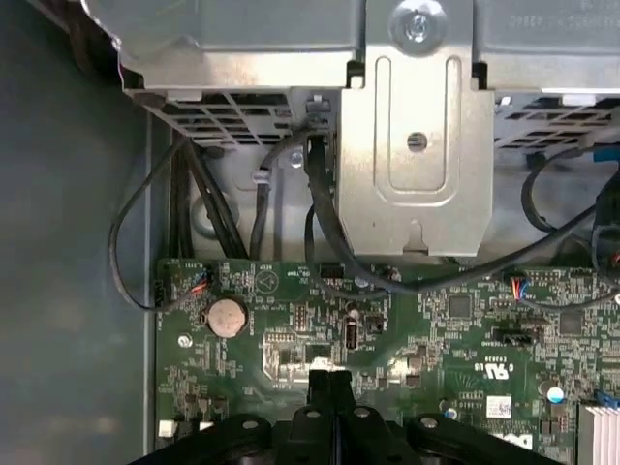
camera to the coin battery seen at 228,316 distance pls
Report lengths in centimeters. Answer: It's 20.0 cm away.
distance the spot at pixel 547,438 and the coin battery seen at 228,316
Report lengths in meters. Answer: Estimated: 0.181 m.
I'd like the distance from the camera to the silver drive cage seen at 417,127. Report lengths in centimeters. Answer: Roughly 12.1 cm.
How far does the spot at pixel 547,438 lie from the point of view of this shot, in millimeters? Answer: The depth is 201 mm.
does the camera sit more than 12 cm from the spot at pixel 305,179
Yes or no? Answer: Yes.
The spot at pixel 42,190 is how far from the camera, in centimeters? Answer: Roughly 12.3 cm from the viewpoint.
